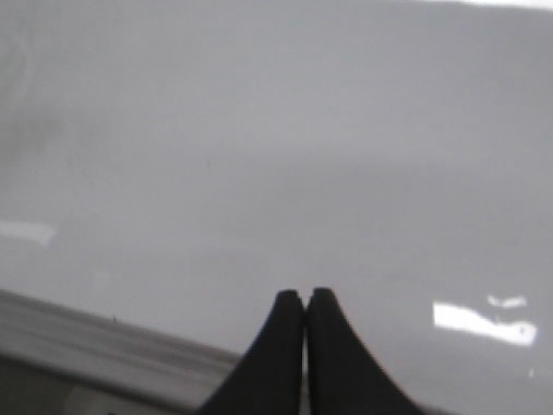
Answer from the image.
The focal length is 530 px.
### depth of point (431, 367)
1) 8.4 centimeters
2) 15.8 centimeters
2) 15.8 centimeters

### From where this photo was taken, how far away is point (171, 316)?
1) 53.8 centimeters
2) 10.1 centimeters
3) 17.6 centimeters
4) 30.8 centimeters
3) 17.6 centimeters

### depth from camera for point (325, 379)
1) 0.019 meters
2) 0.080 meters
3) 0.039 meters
2) 0.080 meters

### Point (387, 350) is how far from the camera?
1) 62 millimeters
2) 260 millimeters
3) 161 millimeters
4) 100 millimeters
3) 161 millimeters

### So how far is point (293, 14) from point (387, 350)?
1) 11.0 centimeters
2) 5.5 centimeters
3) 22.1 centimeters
1) 11.0 centimeters

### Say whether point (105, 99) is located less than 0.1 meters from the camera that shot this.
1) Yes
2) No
2) No

